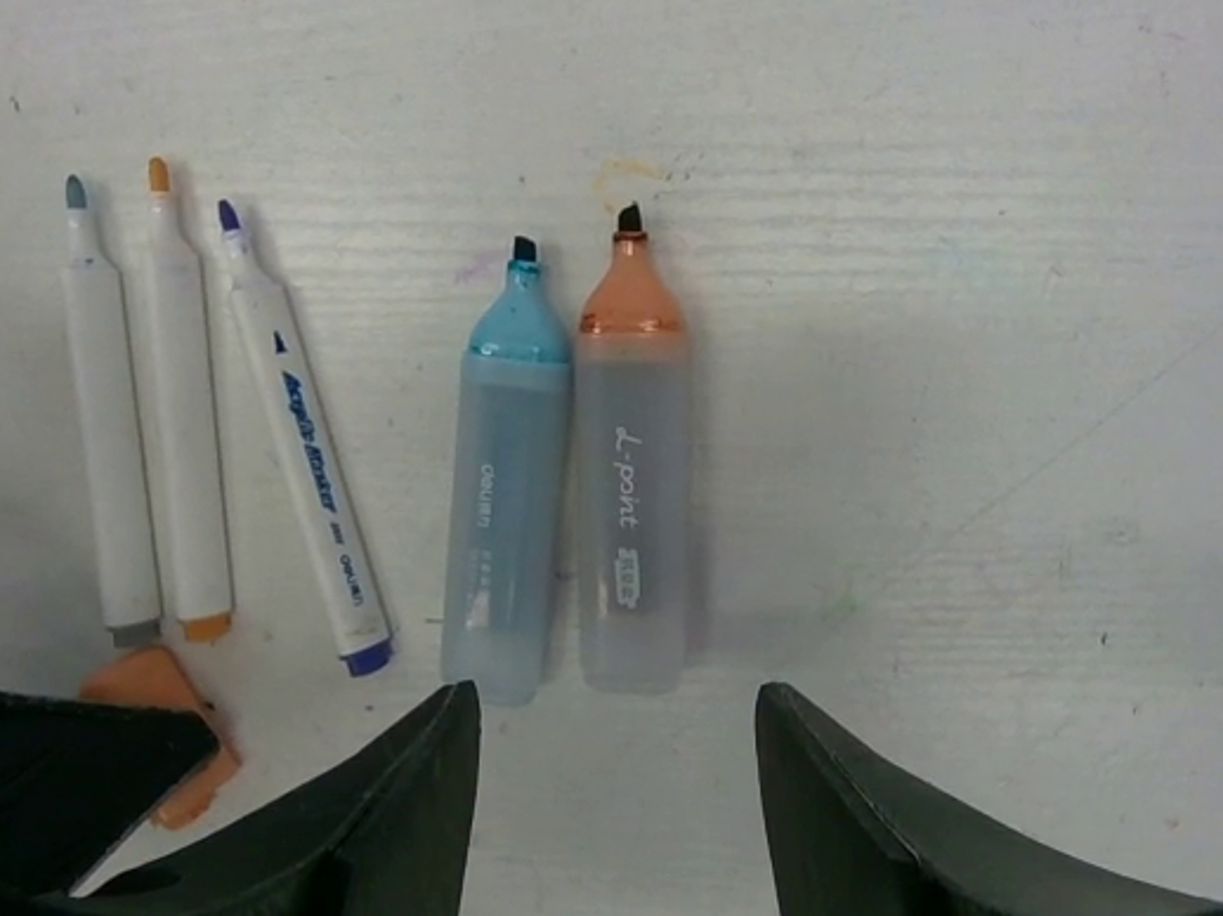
### How wide is the orange-tipped, for grasping purposes, in millimetres? Roughly is fine.
I'd estimate 25 millimeters.

### Please estimate the real-world length of the orange-tipped, taking its longest visible dimension. (Unit: millimetres) Roughly is fine.
I'd say 104 millimeters.

